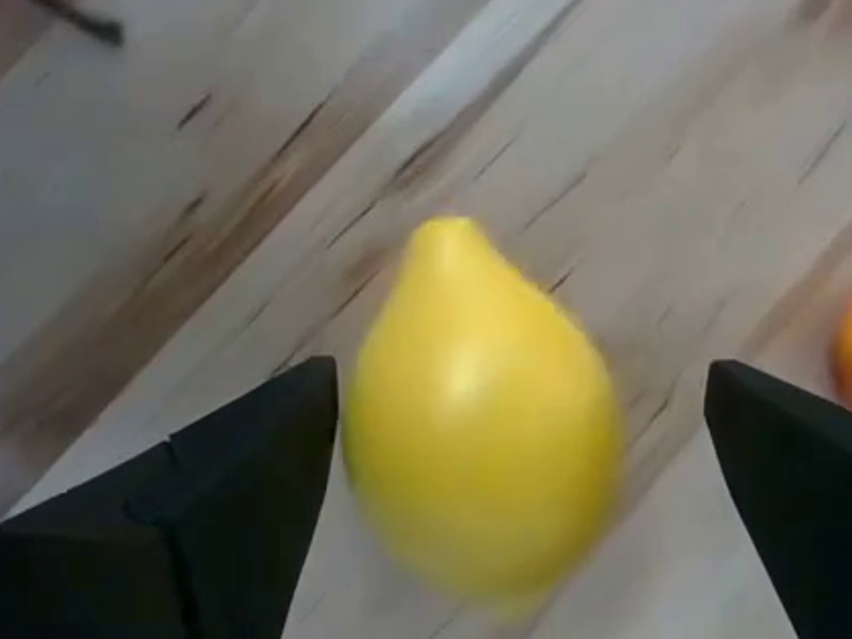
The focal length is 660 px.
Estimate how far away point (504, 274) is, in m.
0.100
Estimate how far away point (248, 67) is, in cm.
10.5
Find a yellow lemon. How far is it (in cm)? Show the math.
Pixel: (481, 406)
Opposite edges: (373, 524), (572, 319)
Apparent size = sqrt((572 - 373)^2 + (524 - 319)^2) = 286 px
True size ≈ 4.2 cm
Depth = focal length * true size / apparent size = 660 * 4.2 / 286 = 9.7 cm
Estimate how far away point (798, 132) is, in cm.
13.6
